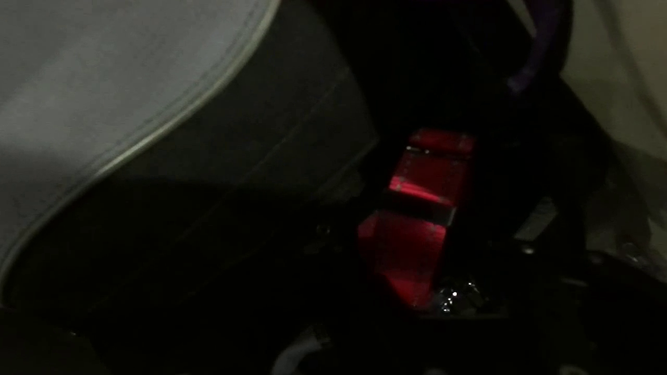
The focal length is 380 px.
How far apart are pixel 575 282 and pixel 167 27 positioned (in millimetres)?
134

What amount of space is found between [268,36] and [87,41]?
0.04 metres

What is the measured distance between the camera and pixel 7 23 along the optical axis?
0.09 meters

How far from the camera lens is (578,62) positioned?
13.2cm

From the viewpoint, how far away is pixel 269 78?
0.11 meters

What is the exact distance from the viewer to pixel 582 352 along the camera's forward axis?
0.07 metres

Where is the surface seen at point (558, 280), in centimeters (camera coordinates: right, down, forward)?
(5.9, 2.5, 10.1)

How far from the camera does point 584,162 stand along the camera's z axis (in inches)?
6.25

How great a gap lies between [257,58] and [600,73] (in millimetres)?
109

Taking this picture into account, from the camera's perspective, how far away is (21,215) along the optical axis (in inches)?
4.16

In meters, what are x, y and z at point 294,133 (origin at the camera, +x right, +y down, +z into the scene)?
(-0.013, -0.018, 0.121)

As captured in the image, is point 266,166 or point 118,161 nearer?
point 118,161

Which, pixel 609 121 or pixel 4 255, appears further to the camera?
pixel 609 121

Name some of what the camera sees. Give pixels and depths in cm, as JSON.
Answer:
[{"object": "red-pink strap", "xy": [409, 240], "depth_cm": 14.9}]

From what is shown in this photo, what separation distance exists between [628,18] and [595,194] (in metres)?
0.12

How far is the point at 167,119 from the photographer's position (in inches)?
4.02

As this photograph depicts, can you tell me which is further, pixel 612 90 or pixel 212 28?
pixel 612 90

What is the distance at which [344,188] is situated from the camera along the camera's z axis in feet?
0.51
